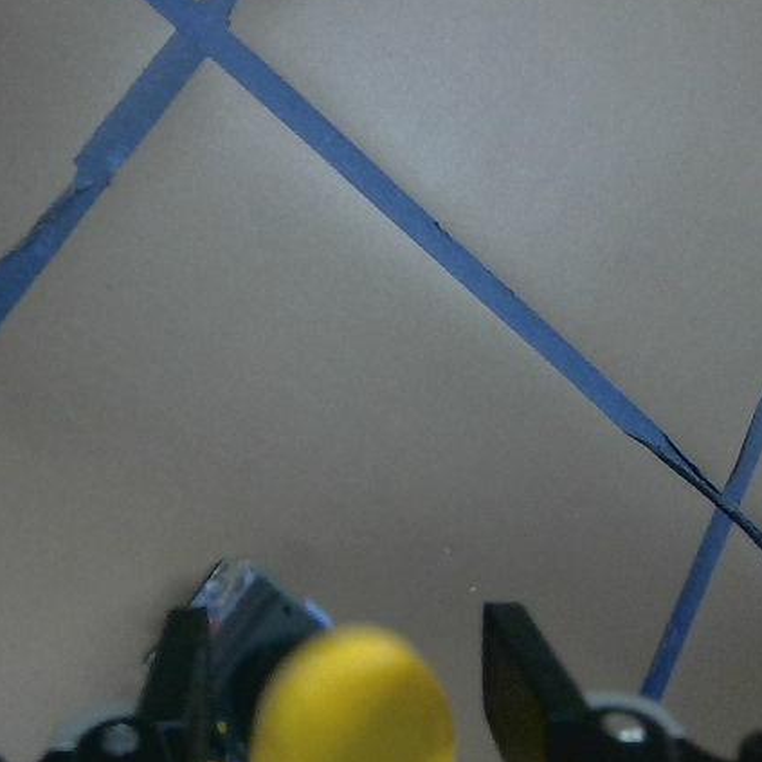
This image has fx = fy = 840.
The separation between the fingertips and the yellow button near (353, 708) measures 1.2 cm.
